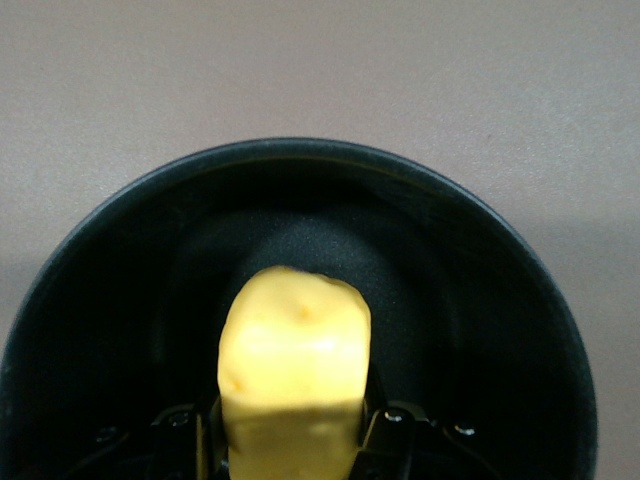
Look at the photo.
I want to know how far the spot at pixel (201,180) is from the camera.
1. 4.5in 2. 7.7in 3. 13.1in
1. 4.5in
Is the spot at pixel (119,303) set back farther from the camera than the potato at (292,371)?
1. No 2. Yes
2. Yes
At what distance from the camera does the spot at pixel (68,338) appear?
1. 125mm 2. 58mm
1. 125mm
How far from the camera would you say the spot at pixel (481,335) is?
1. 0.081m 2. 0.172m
2. 0.172m
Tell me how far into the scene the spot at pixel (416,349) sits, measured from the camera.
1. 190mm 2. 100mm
1. 190mm
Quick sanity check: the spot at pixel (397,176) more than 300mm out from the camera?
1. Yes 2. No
2. No
